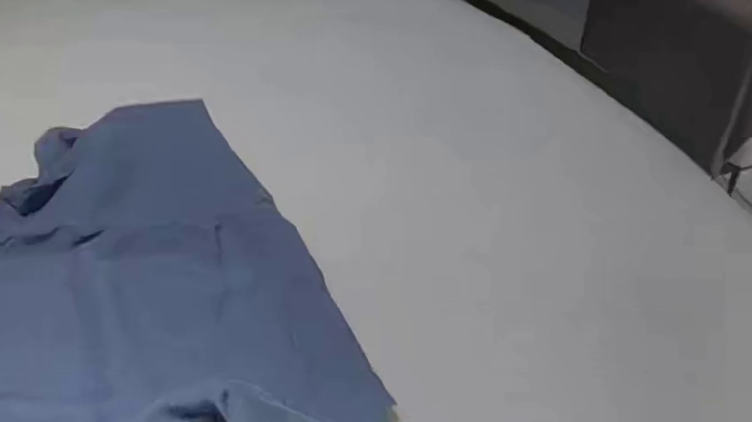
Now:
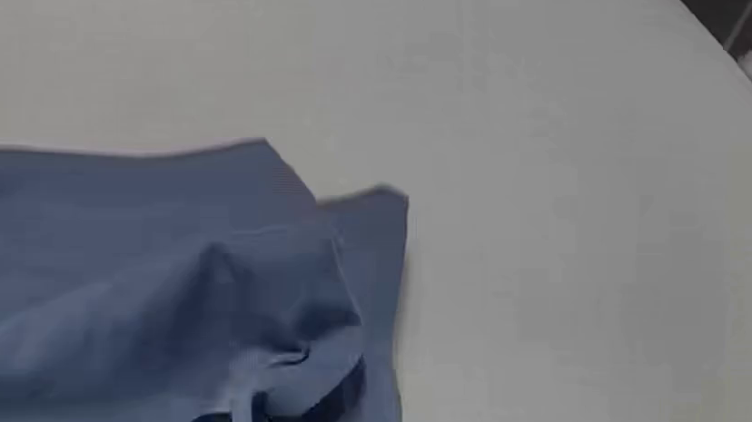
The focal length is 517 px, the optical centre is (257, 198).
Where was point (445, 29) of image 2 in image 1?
[486, 318]
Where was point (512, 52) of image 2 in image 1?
[558, 330]
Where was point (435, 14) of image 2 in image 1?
[472, 297]
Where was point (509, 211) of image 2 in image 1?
out of view
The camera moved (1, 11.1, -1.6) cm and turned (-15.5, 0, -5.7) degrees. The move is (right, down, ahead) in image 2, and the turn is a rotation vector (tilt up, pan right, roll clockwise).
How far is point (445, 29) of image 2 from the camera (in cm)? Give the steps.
In image 1: (486, 318)
Lens distortion: too large to triangulate
Depth by eye ≈ 29.8 cm
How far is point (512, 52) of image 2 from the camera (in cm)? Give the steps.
In image 1: (558, 330)
Lens distortion: too large to triangulate
Depth by eye ≈ 28.7 cm
